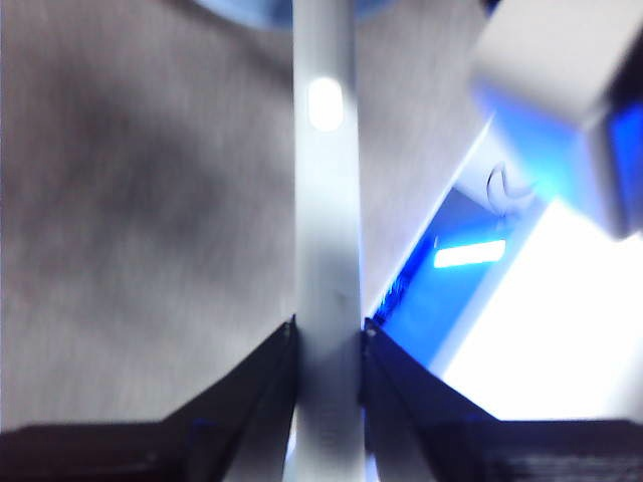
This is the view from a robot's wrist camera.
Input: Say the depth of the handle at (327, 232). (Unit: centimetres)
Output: 11.4 centimeters
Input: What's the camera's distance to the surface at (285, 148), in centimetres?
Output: 23.4 centimeters
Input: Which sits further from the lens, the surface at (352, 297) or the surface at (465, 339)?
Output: the surface at (465, 339)
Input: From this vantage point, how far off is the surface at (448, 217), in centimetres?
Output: 92.2 centimeters
